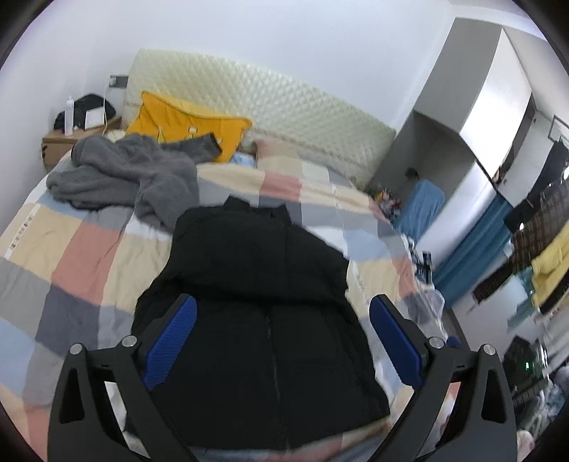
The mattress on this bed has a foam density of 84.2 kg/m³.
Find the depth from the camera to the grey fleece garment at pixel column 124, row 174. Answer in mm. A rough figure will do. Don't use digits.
Five hundred fifty-seven millimetres.
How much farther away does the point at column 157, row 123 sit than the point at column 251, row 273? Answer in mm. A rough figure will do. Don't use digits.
Four hundred three millimetres.
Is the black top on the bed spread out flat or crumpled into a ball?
It is spread out fairly flat.
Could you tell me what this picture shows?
A bedroom with dark clothing and a grey garment lying on a bed with a striped cover, seen past a gripper's black and blue fingers, with more clothes hanging on the right.
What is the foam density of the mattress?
84.2 kg/m³
